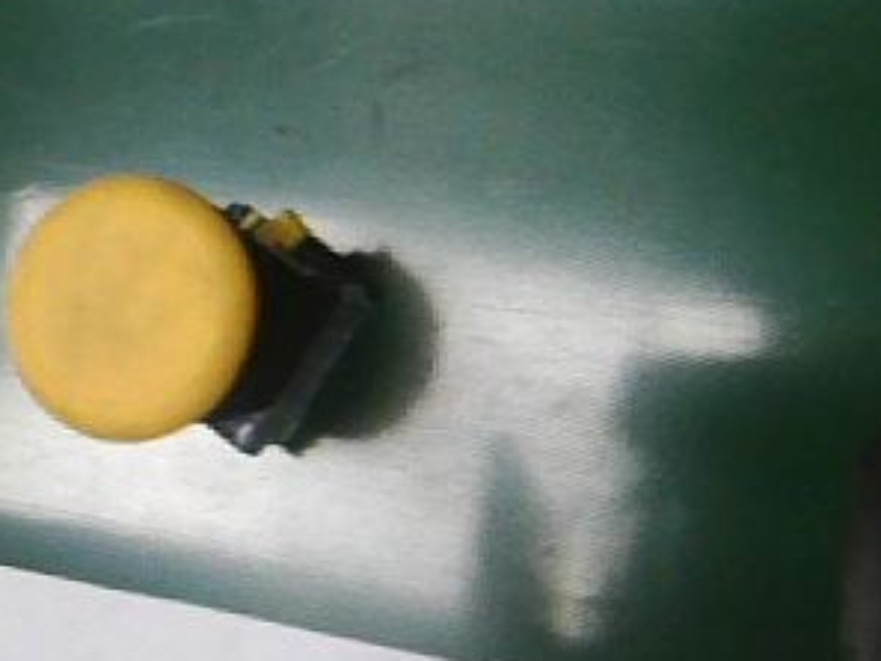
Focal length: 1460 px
open gripper how much for the yellow button @ (x=134, y=283)? [centimeters] Digits only.
3.6
What's the z-distance of the yellow button @ (x=134, y=283) from the camera? [centimeters] Digits only.
20.4
